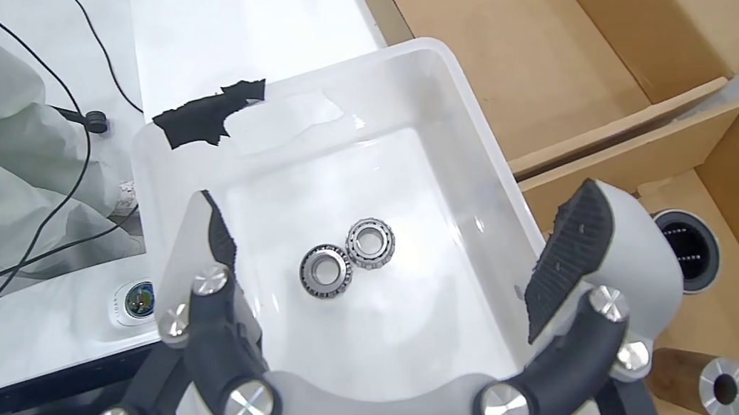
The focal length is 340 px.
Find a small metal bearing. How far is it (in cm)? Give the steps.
Pixel: (370, 239)
Endpoints: (370, 218), (370, 269)
Apparent size = 269 − 218 = 51 px
Real size ≈ 3.7 cm
Depth = focal length × real size / apparent size = 340 × 3.7 / 51 = 24.7 cm
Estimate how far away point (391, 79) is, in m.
0.226
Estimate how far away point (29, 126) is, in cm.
48.7
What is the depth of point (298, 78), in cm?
20.0
